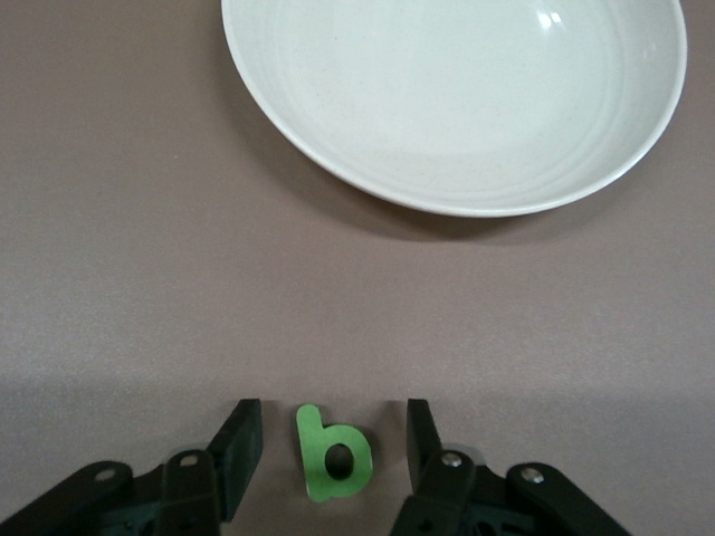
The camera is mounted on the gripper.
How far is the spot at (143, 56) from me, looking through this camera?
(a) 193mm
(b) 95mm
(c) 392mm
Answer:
(a) 193mm
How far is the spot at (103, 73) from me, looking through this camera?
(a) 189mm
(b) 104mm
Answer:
(a) 189mm
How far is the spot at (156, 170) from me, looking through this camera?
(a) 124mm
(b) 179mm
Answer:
(b) 179mm
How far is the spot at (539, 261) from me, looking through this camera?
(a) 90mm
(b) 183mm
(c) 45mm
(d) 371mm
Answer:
(b) 183mm
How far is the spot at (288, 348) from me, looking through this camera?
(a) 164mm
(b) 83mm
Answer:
(a) 164mm
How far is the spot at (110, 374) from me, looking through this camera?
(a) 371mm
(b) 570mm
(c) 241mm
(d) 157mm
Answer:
(d) 157mm
